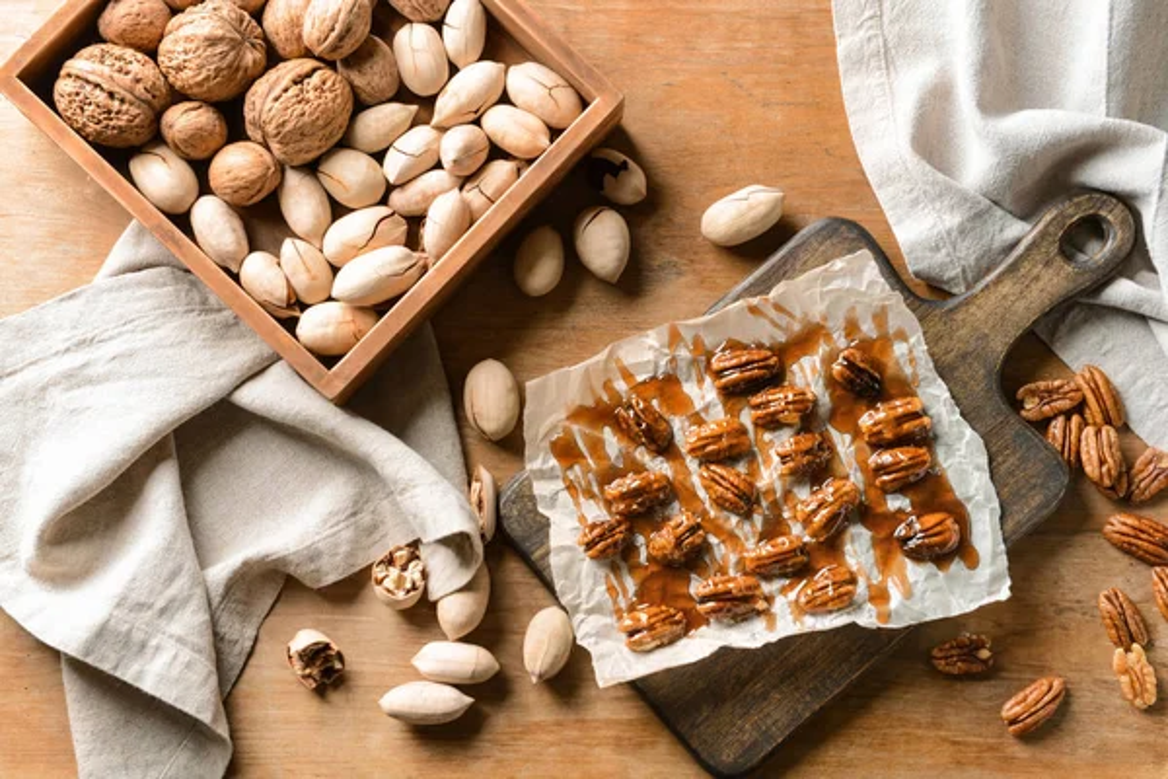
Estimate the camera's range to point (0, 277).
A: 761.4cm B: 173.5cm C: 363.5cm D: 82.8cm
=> D
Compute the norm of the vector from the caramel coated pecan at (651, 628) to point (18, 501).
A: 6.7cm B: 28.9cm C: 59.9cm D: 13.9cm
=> B
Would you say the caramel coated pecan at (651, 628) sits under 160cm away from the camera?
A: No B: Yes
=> B
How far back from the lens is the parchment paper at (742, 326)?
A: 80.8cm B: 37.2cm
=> A
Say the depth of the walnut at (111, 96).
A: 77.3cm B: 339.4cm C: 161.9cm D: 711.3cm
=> A
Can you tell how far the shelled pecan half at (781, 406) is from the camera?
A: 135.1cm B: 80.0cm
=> B
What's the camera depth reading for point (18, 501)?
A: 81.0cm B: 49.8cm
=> A
